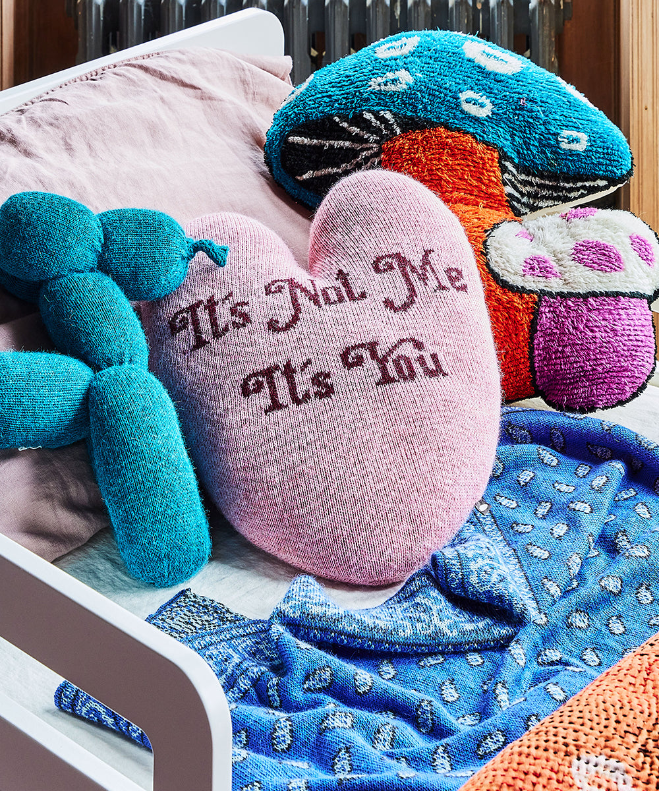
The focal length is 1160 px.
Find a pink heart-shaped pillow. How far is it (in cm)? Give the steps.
Location: (336, 379)
Opposite edges: (327, 195), (358, 581)
Apparent span = sqrt((358 - 327)^2 + (581 - 195)^2) = 387 px
Physical span ≈ 38.0 cm
Distance from the camera = focal length * physical span / apparent span = 1160 * 38.0 / 387 = 113.9 cm
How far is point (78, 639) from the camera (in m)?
0.833
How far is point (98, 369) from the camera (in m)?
1.118
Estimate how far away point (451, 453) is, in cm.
112.3
